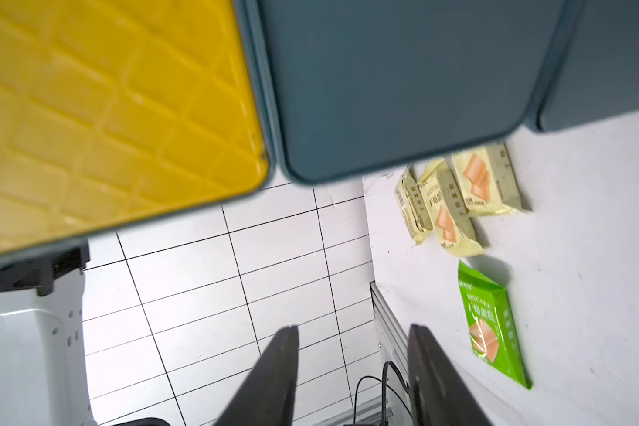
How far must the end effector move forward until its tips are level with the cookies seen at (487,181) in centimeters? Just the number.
11.9
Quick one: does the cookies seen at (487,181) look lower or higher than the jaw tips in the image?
higher
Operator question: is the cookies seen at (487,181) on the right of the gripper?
yep
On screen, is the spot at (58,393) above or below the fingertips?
below
